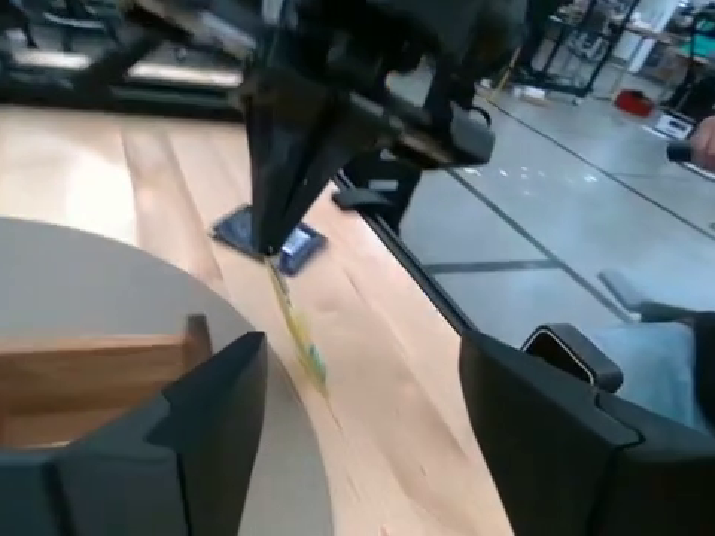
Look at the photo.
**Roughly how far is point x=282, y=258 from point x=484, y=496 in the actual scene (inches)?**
Estimated: 7.9in.

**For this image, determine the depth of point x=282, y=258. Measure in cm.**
I'd estimate 35.1cm.

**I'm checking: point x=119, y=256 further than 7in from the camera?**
yes

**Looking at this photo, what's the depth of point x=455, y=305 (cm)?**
I'd say 37.4cm.

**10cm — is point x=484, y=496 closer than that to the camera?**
no

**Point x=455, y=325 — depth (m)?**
I'd estimate 0.354m.

